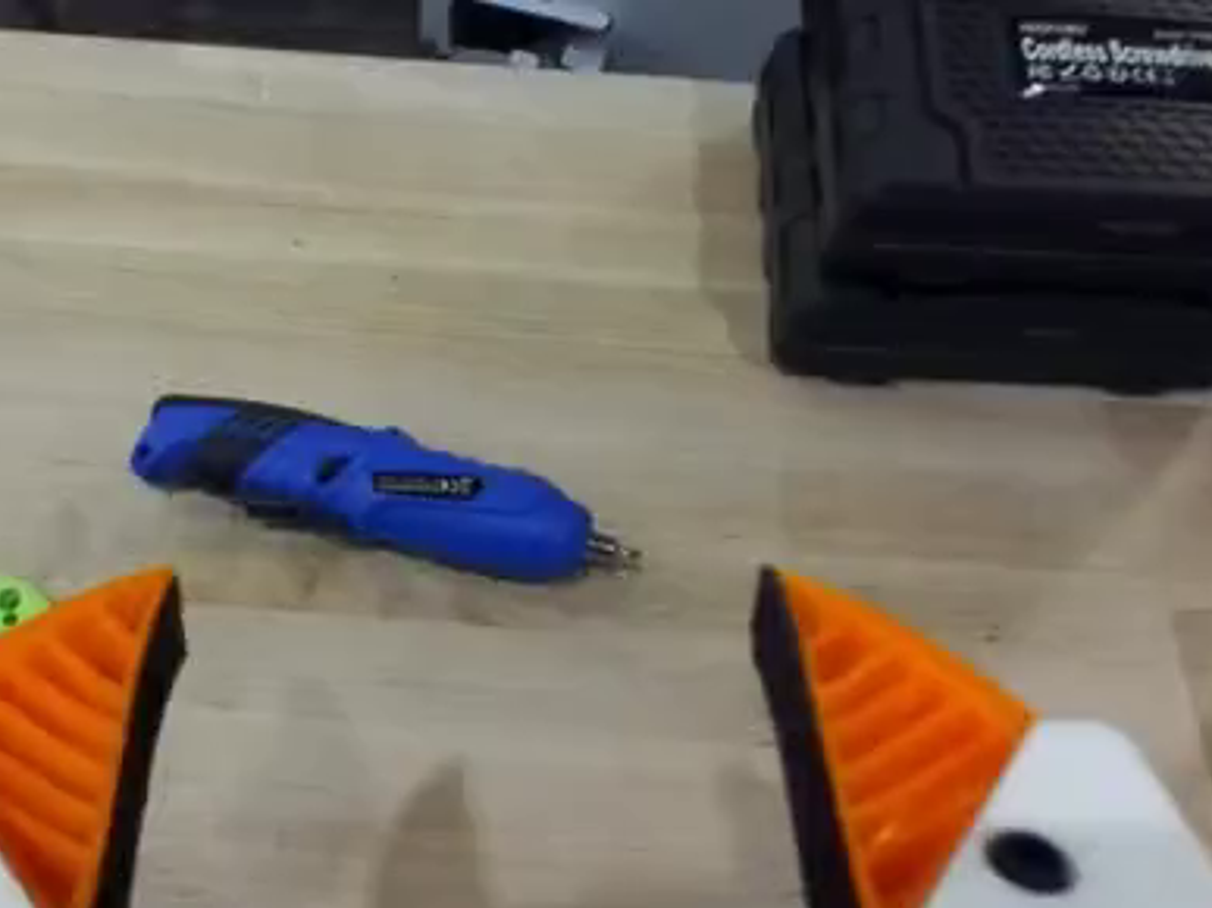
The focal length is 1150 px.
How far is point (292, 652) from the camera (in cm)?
50.6
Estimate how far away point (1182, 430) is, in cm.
55.2
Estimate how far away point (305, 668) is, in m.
0.50
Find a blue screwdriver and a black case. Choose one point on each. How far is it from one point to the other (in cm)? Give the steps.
Blue screwdriver: at (371, 486), depth ≈ 48.7 cm
Black case: at (1075, 158), depth ≈ 45.3 cm
Offset in the image plane ≈ 31.0 cm
Depth offset = 48.7 - 45.3 = 3.4 cm
Straight-line distance = √(offset in the image plane² + depth offset²) = √(31.0² + 3.4²) = 31.2 cm
